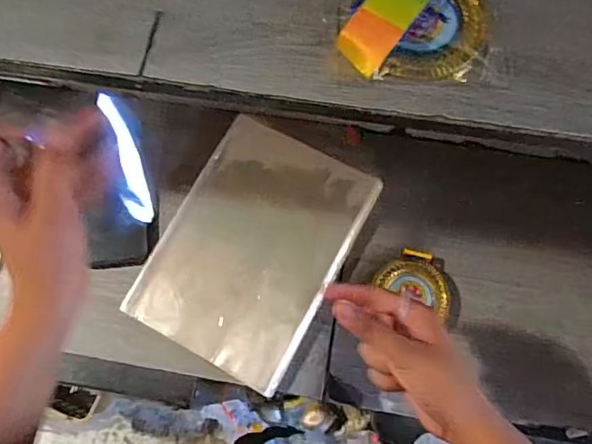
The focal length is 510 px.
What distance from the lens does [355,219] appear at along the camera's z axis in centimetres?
55.4

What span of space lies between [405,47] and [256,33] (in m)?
0.092

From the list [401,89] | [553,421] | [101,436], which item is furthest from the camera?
[101,436]

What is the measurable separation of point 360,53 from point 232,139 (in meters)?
0.298

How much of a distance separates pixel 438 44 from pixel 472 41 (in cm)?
2.1

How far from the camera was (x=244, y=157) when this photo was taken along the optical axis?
0.572m

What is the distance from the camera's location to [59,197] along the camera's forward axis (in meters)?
0.320

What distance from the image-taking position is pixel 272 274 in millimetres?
544

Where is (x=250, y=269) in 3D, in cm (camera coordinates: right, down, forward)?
(-4.9, 5.1, 54.7)

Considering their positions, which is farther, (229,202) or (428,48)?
(229,202)

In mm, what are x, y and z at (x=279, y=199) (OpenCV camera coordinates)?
(-18, -24, 565)

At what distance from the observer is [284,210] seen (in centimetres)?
56.2

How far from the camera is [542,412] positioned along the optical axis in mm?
525

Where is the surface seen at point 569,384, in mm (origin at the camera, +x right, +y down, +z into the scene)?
(281, 167, 522)

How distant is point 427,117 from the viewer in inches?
11.69

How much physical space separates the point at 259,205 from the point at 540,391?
355 mm

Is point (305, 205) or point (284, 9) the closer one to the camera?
point (284, 9)

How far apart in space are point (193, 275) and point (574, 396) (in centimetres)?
41.2

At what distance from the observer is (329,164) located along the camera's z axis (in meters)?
0.566

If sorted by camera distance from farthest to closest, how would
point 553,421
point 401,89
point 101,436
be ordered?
point 101,436
point 553,421
point 401,89

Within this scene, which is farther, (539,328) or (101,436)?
(101,436)

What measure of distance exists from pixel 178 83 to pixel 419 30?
0.490 feet

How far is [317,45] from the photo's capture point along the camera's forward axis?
1.021 ft
